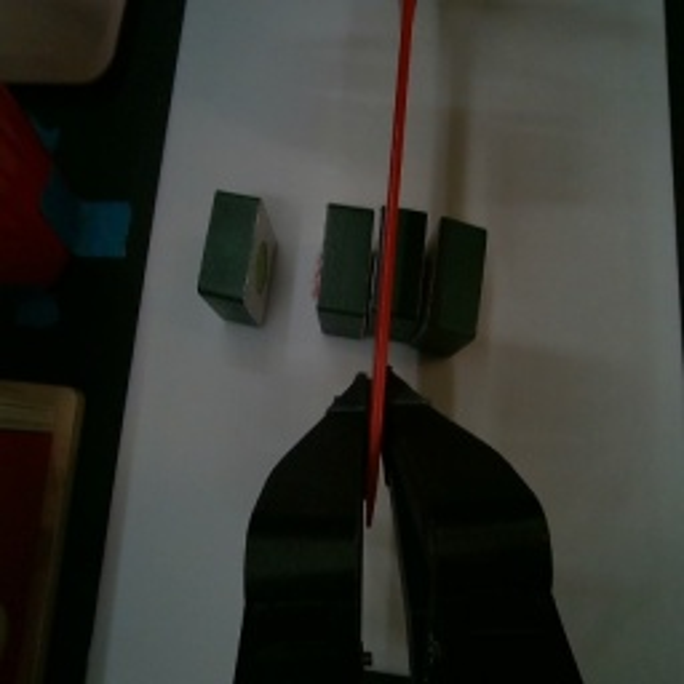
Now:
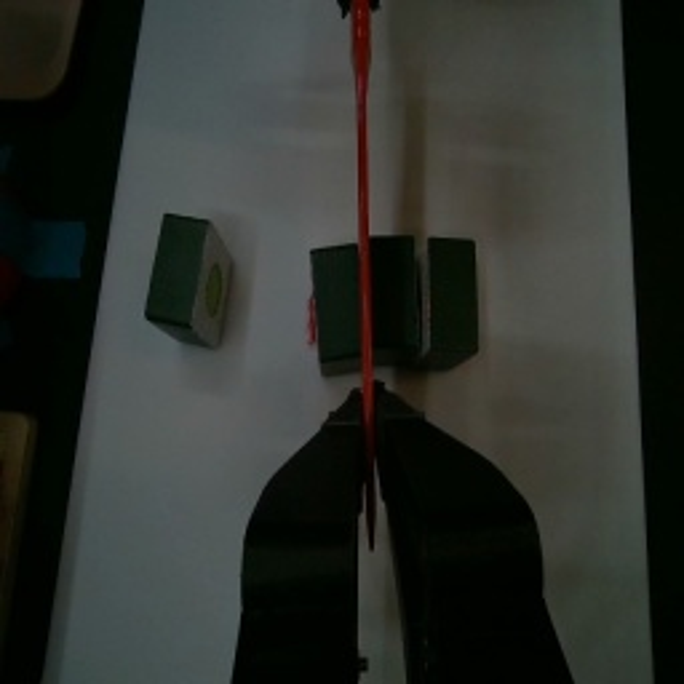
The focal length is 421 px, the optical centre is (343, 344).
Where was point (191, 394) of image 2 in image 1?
[235, 372]
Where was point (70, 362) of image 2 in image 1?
[116, 338]
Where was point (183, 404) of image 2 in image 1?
[227, 382]
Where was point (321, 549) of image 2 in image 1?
on the gripper
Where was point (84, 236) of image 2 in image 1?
[129, 214]
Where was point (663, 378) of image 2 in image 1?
out of view
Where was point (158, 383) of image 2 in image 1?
[203, 361]
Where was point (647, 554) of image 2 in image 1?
out of view
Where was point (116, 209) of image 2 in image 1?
[161, 188]
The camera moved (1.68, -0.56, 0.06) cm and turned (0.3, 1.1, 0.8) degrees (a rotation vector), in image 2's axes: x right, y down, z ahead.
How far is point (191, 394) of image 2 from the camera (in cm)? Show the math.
Match in image 1: (235, 372)
Lens distortion: small, but non-square pixels can throw off triangulation
Depth by eye ≈ 19.6 cm
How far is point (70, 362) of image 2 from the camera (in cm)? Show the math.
Match in image 1: (116, 338)
Lens distortion: small
With the camera's turn undone = (116, 338) rotated by (-0.3, -1.1, -0.8) degrees = (105, 343)
Disparity in x = 105 - 70 = 35 px
Pixels from centre = 105 - 343 = -238 px
Depth = (focal length * move right - pixels from centre * move ahead) / disparity = (421 * 1.68 - (-238) * 0.06) / 35 = (707.28 - (-14.28)) / 35 = 721.56 / 35 = 20.6 cm
